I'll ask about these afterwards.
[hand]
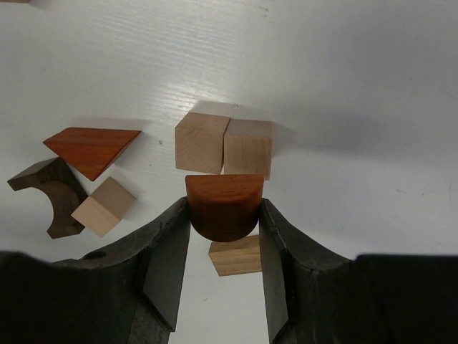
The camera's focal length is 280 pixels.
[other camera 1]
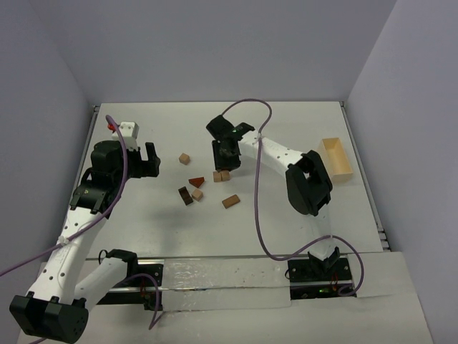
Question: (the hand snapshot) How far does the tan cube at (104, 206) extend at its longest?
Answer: ~4.1 centimetres

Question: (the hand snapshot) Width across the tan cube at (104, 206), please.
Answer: ~2.9 centimetres

